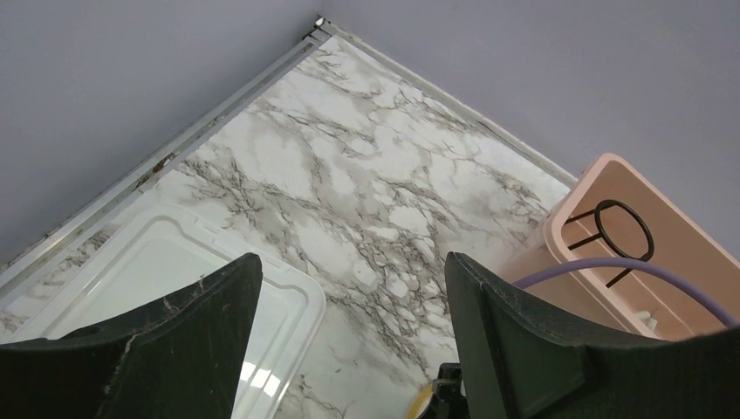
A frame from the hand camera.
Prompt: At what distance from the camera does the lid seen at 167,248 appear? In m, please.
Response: 0.369

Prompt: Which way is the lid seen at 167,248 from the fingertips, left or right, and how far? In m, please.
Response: left by 0.194

